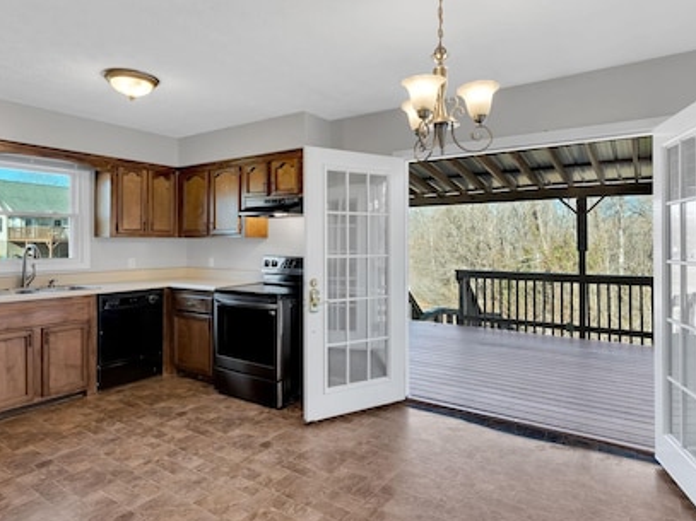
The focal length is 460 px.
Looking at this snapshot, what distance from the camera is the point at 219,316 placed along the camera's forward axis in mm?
4289

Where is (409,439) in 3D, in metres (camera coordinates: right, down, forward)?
(0.43, 1.26, 3.28)

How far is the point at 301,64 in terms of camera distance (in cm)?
317

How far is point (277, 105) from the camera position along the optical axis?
415cm

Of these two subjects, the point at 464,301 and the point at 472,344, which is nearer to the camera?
the point at 472,344

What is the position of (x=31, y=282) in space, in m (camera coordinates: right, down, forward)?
(-2.94, 0.20, 4.32)

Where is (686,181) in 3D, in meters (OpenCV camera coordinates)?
(1.84, -0.43, 2.50)

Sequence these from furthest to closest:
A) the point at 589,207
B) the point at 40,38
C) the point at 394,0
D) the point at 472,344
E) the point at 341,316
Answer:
1. the point at 589,207
2. the point at 472,344
3. the point at 341,316
4. the point at 40,38
5. the point at 394,0

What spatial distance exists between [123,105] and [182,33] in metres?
1.74

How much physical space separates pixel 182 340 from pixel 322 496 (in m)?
2.77

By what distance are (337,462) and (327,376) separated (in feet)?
2.60

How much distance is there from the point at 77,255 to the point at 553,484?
4.64 meters

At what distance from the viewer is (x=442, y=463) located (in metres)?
2.92

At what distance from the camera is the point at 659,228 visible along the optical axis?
9.08 ft

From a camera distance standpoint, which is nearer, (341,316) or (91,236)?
(341,316)

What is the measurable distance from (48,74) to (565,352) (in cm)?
587

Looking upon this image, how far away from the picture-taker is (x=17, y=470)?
9.30ft

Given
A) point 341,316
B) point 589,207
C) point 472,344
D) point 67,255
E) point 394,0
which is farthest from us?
point 589,207

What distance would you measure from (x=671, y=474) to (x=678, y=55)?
100 inches

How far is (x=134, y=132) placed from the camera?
4938mm

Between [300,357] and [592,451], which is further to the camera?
[300,357]

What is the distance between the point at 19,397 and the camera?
3.74m

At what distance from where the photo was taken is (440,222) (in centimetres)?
1046
